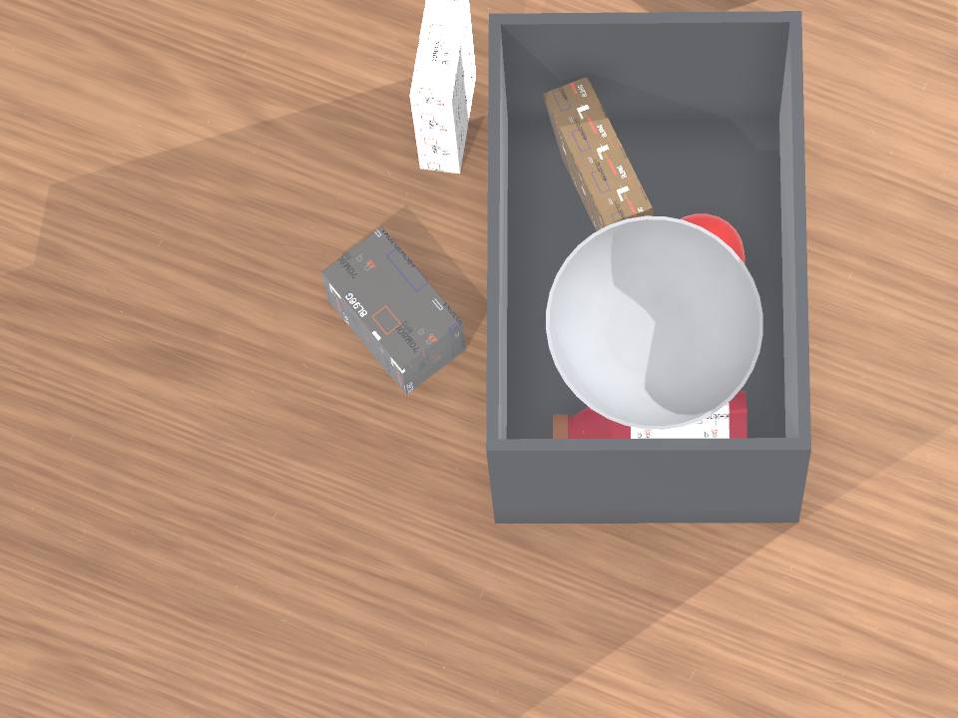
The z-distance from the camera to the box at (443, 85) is 10.3 ft.
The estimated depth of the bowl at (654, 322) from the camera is 10.1 ft.
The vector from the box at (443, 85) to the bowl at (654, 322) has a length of 0.9 ft.
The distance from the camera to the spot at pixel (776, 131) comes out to 10.8 ft.
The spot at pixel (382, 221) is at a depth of 10.8 ft.
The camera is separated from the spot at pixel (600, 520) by 10.5 ft.
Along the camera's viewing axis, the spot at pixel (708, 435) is 10.3 ft out.
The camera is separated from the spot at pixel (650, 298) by 10.1 ft.
